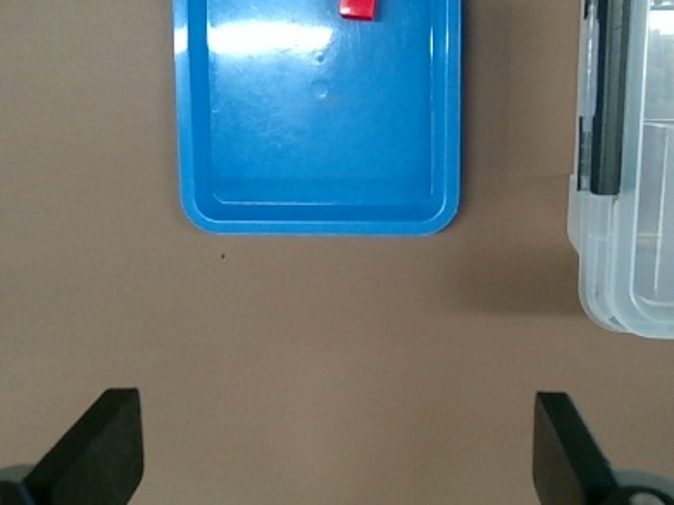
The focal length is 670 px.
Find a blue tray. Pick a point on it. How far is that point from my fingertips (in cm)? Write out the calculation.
Where the fingertips would meet: at (337, 430), depth: about 16.4 cm
Blue tray: at (318, 118), depth: about 64.5 cm
Ahead = object depth - fingertip depth = 64.5 - 16.4 = 48.1 cm
Right of the fingertips: about -4.9 cm
Down from the fingertips: about -12.0 cm
Distance = sqrt(ahead^2 + right^2 + down^2) = sqrt(48.1^2 + (-4.9)^2 + (-12.0)^2) = 49.8 cm
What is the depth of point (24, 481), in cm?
11.5
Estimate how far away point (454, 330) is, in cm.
66.6
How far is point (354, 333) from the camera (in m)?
0.671
